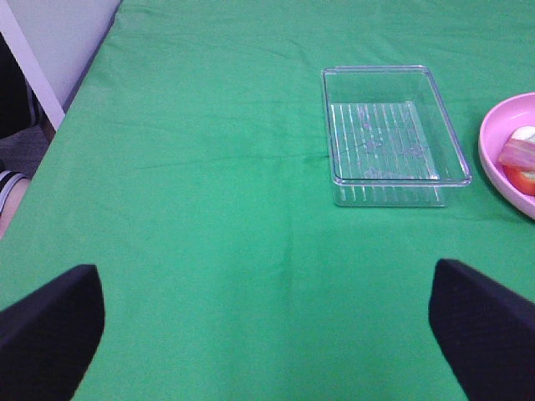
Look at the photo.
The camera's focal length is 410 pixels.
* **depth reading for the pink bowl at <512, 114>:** 0.504 metres.
